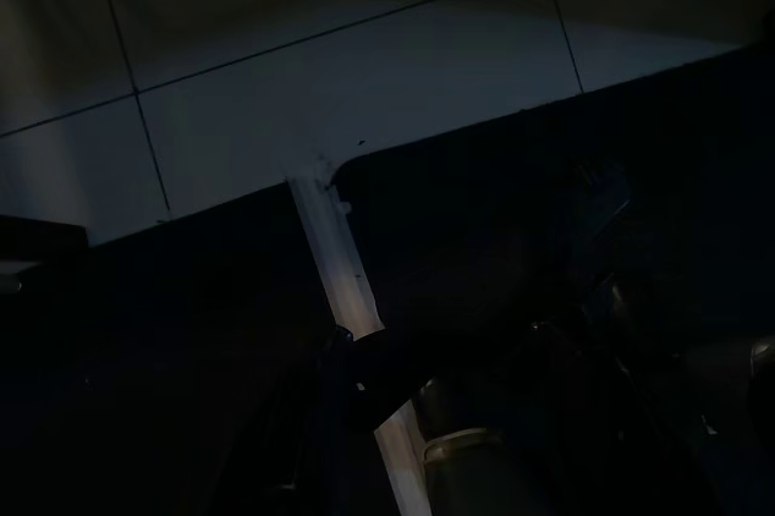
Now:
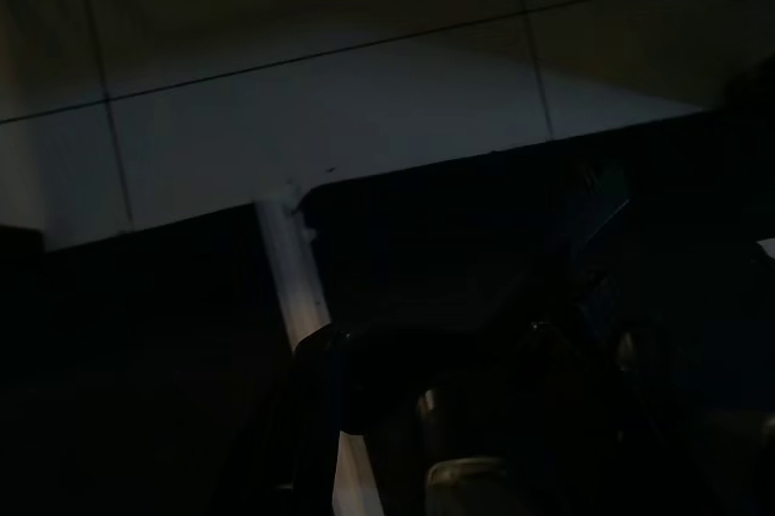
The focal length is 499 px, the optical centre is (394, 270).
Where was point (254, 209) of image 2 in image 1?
[289, 187]
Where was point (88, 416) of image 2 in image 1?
[144, 402]
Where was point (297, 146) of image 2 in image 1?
[325, 121]
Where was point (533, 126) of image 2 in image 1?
[562, 81]
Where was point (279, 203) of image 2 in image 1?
[312, 179]
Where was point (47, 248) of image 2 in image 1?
[91, 244]
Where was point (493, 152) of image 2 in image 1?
[522, 110]
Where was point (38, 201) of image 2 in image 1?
[78, 197]
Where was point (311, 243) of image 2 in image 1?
[346, 217]
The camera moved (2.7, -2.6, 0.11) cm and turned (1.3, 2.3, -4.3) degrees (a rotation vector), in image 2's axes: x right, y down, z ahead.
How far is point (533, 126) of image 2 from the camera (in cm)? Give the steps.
In image 1: (562, 81)
Lens distortion: small
Without the rotation = (562, 81) rotated by (-1.3, -2.3, 4.3) degrees = (552, 108)
Parallax in x = 552 - 533 = 19 px
Pixels from centre = 552 - 394 = 158 px
Depth = (focal length · move right - pixels from centre · move ahead) / parallax = (499 · 2.7 - 158 · 0.11) / 19 = (1347.3 - 17.38) / 19 = 1329.92 / 19 = 70.0 cm
